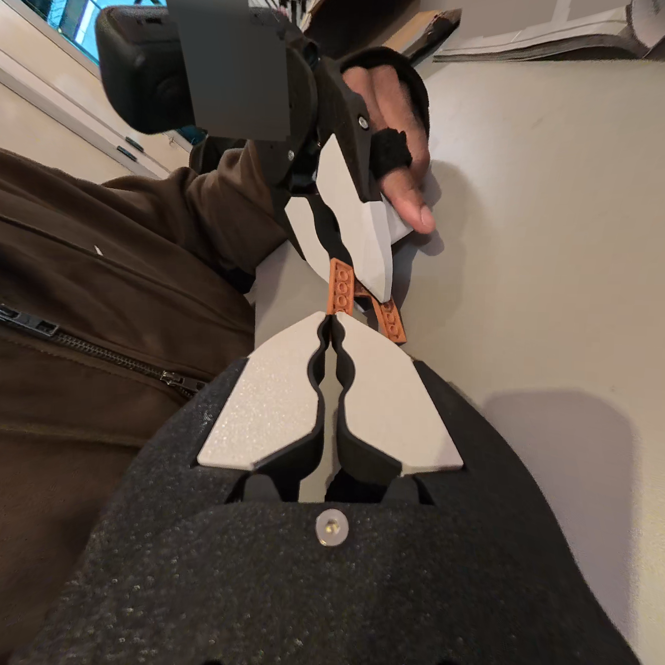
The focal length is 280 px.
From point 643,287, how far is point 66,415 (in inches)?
12.37

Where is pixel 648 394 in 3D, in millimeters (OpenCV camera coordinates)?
(111, 22, 97)

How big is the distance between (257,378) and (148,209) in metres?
0.319

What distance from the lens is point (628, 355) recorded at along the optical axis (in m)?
0.105

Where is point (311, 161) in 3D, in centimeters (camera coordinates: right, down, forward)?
(-1.3, -10.8, 17.7)

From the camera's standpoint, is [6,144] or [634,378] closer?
[634,378]

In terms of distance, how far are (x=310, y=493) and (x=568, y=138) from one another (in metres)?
0.252

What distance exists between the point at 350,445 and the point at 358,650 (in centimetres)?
3.6

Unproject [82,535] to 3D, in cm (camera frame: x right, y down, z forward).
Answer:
(-14.7, 11.9, 16.4)

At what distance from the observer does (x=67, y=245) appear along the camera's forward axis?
22.5 centimetres

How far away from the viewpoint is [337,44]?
0.410 meters

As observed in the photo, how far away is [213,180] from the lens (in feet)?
1.000

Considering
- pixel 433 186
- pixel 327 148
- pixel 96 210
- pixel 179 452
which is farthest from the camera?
pixel 96 210

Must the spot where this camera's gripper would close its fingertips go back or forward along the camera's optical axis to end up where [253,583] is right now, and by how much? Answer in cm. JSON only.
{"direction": "back", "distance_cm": 10.1}

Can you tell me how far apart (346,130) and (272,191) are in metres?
0.082

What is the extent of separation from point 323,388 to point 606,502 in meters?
0.147

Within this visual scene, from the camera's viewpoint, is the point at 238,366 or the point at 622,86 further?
the point at 622,86

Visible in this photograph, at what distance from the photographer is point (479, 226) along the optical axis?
0.169 metres

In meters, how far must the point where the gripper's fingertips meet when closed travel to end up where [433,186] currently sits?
0.140

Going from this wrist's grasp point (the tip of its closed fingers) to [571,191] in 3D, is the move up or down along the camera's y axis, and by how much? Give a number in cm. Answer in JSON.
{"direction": "up", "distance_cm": 6.3}

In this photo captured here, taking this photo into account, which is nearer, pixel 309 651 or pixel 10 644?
pixel 309 651

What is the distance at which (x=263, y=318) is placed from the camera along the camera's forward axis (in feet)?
0.981

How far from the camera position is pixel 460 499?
59 mm

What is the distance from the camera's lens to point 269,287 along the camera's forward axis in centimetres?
31.7

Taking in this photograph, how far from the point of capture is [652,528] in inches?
3.39

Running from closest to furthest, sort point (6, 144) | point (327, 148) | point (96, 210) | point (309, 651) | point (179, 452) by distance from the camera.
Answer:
point (309, 651)
point (179, 452)
point (327, 148)
point (96, 210)
point (6, 144)

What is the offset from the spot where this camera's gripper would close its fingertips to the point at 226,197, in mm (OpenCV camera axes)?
(-115, -139, 160)
